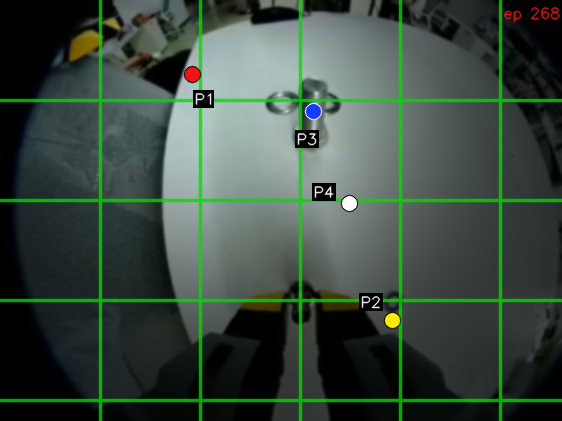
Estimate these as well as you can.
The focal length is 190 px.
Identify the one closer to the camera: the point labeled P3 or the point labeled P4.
the point labeled P3
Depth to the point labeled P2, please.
about 13.0 cm
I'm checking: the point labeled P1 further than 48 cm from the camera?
no
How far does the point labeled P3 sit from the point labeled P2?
about 18.7 cm
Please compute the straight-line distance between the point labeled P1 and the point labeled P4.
about 31.3 cm
